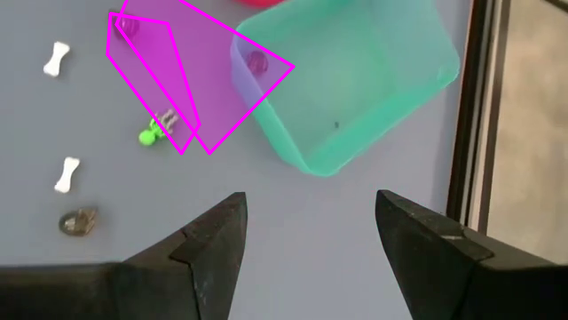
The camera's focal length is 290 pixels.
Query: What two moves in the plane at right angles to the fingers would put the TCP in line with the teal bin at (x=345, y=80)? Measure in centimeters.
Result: right by 5.5 cm, up by 2.8 cm
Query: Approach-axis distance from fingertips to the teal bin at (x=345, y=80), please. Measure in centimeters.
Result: around 21.3 cm
